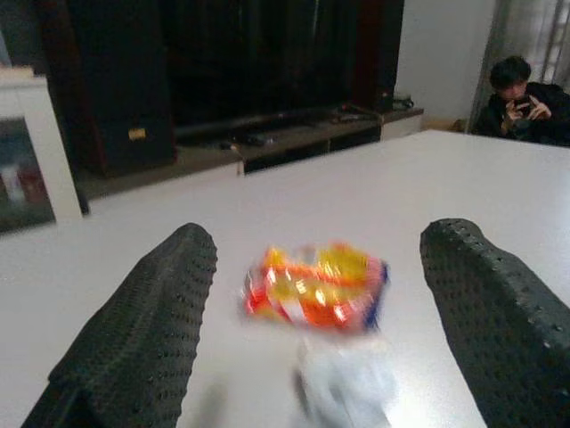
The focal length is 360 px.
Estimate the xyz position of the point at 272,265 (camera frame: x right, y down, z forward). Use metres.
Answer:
(-0.013, 0.042, 0.293)

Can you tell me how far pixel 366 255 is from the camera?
329 millimetres

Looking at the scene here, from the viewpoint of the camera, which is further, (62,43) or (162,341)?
(62,43)

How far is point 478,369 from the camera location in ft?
0.242

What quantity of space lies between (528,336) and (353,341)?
189mm

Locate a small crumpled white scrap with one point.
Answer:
(343, 382)

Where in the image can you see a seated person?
(521, 97)

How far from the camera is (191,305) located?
0.082 m

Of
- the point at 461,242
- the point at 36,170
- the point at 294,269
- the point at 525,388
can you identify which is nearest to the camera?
the point at 525,388

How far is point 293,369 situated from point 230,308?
72 mm

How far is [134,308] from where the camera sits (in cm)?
6.3

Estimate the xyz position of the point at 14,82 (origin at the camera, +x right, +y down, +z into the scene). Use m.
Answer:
(-0.553, -0.263, 0.730)

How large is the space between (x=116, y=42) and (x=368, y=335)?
90.0 cm

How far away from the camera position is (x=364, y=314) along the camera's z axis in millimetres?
249

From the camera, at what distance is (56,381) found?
5.5 centimetres

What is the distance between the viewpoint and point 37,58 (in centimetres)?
86.4

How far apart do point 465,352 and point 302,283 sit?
0.644 ft

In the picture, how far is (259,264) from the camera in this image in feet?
1.016

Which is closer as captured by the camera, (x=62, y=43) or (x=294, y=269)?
(x=294, y=269)
